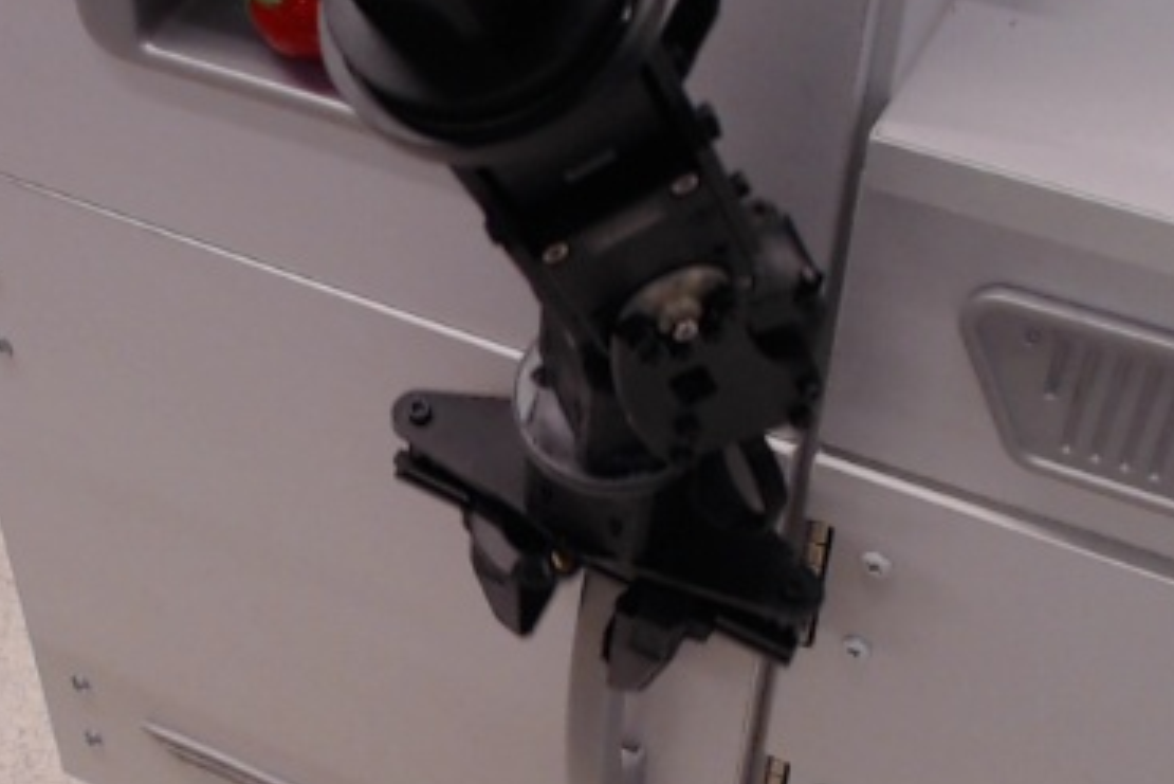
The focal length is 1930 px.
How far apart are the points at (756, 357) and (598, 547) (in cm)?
9.1
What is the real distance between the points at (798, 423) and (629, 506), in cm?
4.2
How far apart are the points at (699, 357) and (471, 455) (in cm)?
10.8
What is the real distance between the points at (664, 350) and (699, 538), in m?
0.103
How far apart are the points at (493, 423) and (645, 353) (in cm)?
11.3
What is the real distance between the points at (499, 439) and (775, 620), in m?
0.073
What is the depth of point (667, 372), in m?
0.330
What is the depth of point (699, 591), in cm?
41.5
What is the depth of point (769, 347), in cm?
35.2
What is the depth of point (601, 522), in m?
0.406
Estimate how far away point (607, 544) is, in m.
0.413
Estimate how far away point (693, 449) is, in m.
0.361
